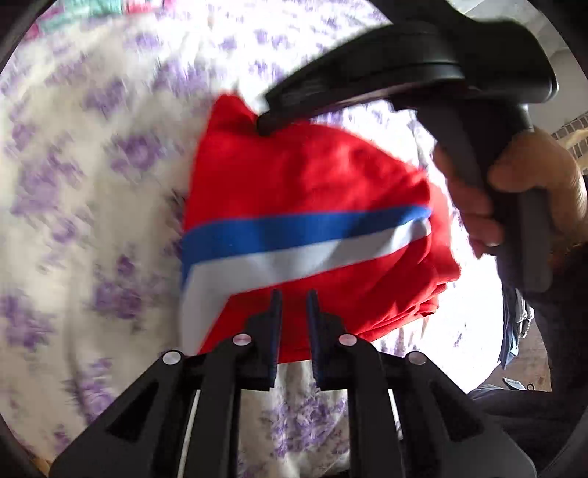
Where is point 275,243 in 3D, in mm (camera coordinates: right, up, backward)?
(-9, -1, -126)

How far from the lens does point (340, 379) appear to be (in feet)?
0.202

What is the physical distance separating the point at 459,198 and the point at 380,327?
106 mm

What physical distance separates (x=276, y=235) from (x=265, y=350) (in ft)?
0.223

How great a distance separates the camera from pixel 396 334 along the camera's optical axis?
0.580 ft

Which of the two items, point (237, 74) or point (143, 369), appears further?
point (237, 74)

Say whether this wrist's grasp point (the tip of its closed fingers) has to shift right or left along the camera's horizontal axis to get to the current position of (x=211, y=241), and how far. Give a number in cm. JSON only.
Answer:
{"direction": "left", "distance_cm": 4.2}

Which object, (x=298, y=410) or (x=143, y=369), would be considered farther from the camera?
(x=298, y=410)

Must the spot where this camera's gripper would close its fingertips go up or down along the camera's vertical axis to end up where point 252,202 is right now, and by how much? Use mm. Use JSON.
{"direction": "up", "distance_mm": 57}

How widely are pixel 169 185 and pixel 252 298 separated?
95 millimetres

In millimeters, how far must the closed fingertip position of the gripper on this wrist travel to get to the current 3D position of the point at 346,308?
35

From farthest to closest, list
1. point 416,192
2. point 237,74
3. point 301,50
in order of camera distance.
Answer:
1. point 301,50
2. point 237,74
3. point 416,192

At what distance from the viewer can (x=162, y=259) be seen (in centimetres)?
12.4

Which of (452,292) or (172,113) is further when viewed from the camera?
(452,292)

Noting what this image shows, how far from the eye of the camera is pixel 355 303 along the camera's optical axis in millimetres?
138

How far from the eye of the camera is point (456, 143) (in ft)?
0.235

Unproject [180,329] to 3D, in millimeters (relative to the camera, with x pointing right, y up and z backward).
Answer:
(-68, -54, -118)

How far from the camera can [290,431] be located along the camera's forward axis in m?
0.121

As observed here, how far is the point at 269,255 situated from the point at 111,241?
0.341 ft

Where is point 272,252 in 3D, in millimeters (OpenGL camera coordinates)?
(-11, -6, -125)

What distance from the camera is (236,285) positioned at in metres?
0.115

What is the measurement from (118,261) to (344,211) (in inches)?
5.84

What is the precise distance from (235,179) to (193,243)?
0.144 ft

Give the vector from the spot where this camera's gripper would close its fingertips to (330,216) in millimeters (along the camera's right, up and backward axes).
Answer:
(24, 50, -8)

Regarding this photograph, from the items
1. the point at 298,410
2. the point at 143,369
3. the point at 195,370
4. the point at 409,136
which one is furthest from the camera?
the point at 409,136

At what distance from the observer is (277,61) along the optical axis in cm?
21.2

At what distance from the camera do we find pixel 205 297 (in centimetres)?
10.9
